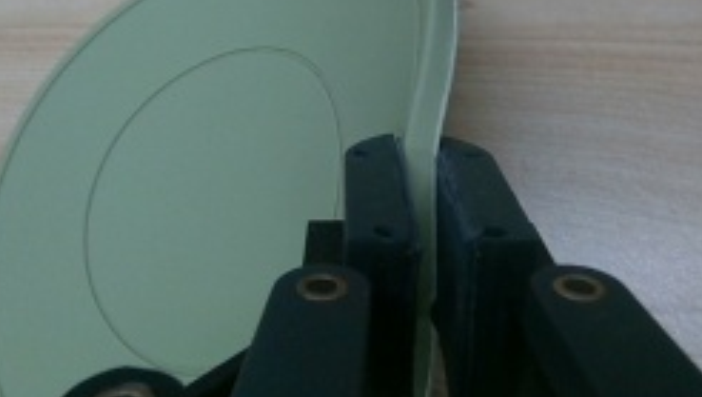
Which of these two is further from the camera: the point at (92,101), the green plate at (226,192)?
Answer: point at (92,101)
Measure the straight-line distance from the table at (680,21) to the green plate at (226,192). [mm] Just the number.
Answer: 116
Along the viewing direction, how far away is the table at (680,21)? [mm] Just the number.
Answer: 143
Distance of the point at (278,218) from the lens? [mm] Just the number.
Answer: 141
I want the one farther from the camera, the point at (629,129) or the point at (592,307).
Answer: point at (629,129)
How far is the point at (689,104) from me, looking through this camera? [mm] Just the number.
Answer: 137
Is the point at (41,375) at less than 110 mm from the camera?
Answer: no
